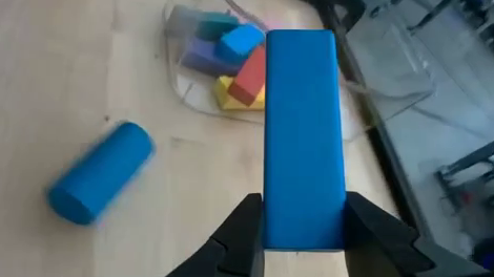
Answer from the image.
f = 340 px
How does the blue cylinder at [83, 190] compare with the blue block at [305, 193] in distance from the camera? Answer farther or closer. Farther
Which way, left or right, should the blue cylinder at [83, 190] be dragged across the image to reach the blue block at [305, 193]? Right
Is the 1cm finger gap too small to fit the blue block at [305, 193]? Yes
Is the blue cylinder at [83, 190] skinnier than 1cm? No
